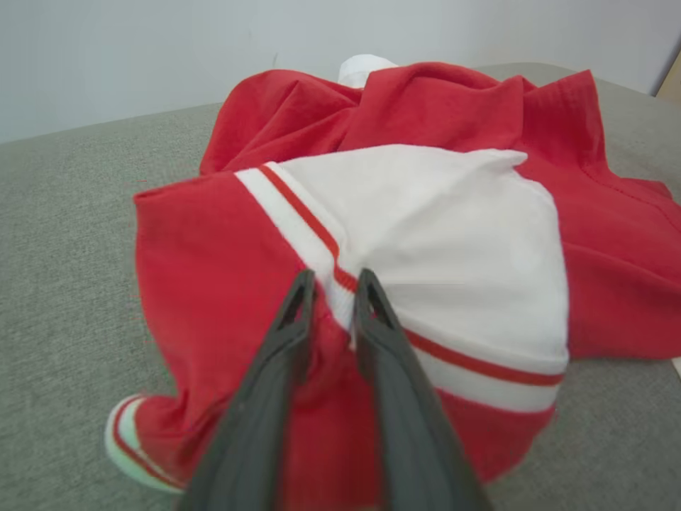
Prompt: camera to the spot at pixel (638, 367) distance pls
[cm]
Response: 15.5 cm.

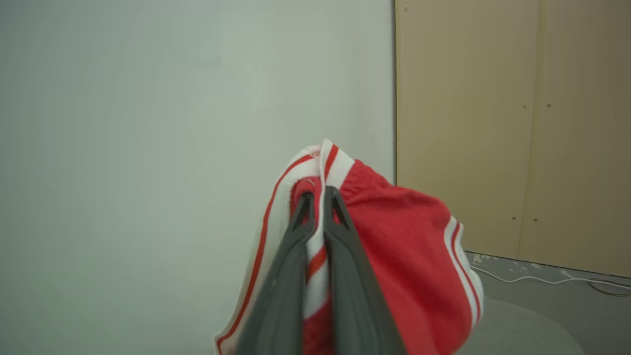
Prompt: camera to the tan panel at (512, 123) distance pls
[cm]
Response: 76.3 cm.

